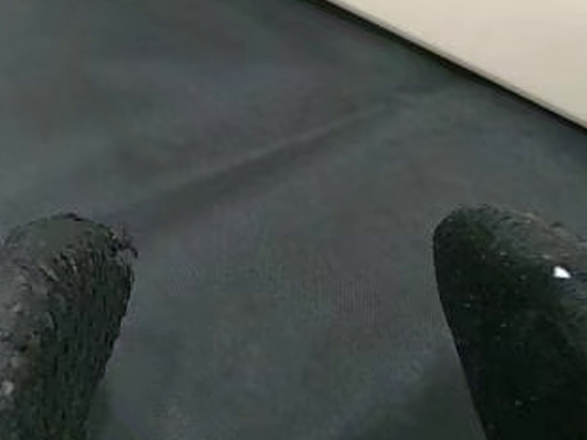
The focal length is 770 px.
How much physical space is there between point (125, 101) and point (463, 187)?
3.45 inches

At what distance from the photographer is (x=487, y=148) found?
0.22 metres

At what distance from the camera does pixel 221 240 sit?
16.2cm

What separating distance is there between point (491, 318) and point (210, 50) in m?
0.14

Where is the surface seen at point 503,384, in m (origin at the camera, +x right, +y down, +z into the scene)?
(0.022, 0.018, 0.087)

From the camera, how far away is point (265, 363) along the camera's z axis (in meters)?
0.15

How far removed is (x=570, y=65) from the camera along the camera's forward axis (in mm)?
217

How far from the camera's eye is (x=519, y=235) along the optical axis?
89mm

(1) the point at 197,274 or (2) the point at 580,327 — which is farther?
(1) the point at 197,274

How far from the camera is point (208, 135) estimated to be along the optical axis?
0.599 feet

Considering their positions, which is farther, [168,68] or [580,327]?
[168,68]

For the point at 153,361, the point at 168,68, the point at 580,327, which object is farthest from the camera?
the point at 168,68

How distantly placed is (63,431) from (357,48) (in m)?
0.17

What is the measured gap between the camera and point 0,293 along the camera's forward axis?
0.233 ft

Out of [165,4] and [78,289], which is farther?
[165,4]

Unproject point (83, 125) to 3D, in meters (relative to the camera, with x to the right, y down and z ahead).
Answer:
(-0.048, -0.021, 0.172)

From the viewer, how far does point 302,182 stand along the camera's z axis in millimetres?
183

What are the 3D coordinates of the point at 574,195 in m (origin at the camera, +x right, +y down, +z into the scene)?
(0.075, -0.007, 0.216)

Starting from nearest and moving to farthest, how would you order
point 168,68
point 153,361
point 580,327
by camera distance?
1. point 580,327
2. point 153,361
3. point 168,68

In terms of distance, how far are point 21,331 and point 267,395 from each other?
82 mm

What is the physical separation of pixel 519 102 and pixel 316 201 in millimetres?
89

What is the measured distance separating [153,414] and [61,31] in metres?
0.11

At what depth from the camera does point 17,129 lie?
0.543ft
